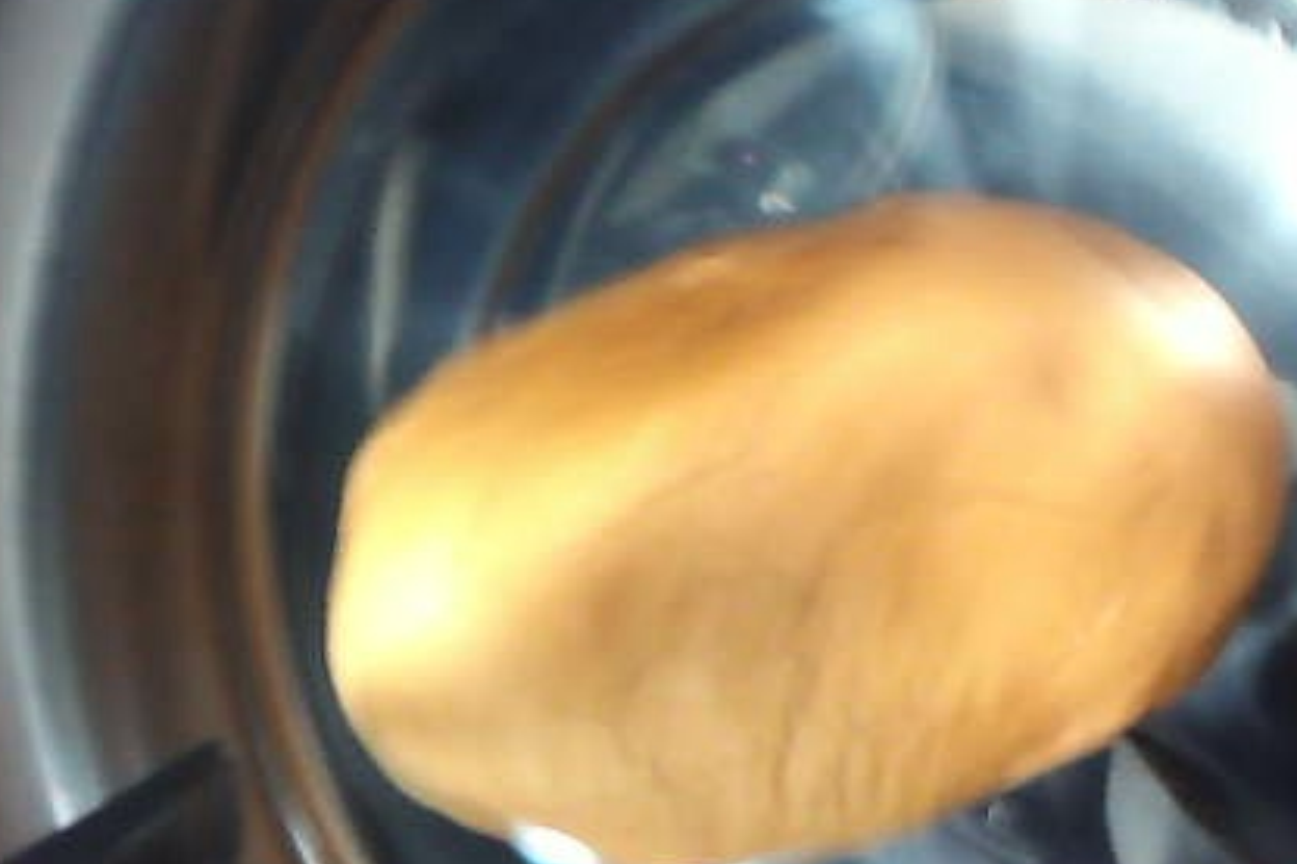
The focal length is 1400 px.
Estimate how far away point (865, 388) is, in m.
0.11
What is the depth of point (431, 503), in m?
0.13
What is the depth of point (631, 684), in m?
0.12
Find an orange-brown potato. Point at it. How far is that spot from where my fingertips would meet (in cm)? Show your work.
Where the fingertips would meet: at (688, 785), depth ~ 12.3 cm
Orange-brown potato: at (824, 531), depth ~ 11.0 cm
Ahead = object depth - fingertip depth = 11.0 - 12.3 = -1.3 cm
Right of the fingertips ~ 1.1 cm
Down from the fingertips ~ -2.3 cm
Total distance = sqrt(ahead**2 + right**2 + down**2) = sqrt((-1.3)**2 + 1.1**2 + (-2.3)**2) = 2.9 cm
